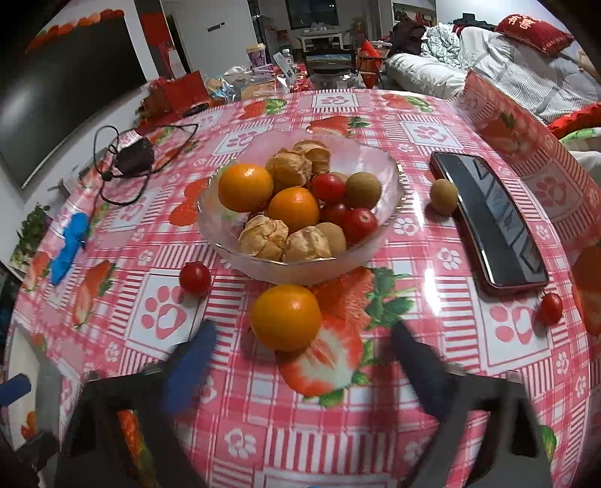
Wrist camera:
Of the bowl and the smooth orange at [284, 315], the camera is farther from the bowl.
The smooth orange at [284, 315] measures 1.3in across.
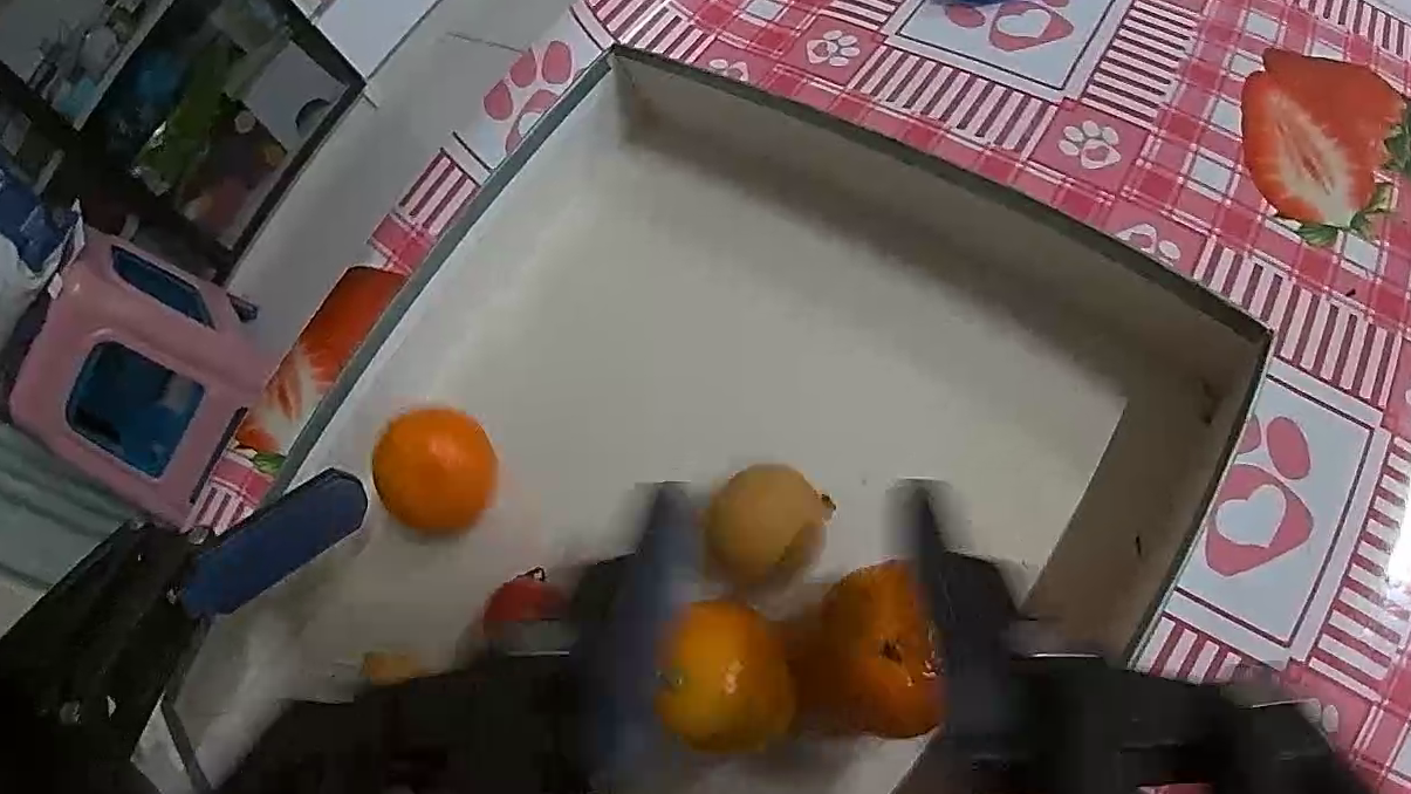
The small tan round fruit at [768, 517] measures 1.0in across.
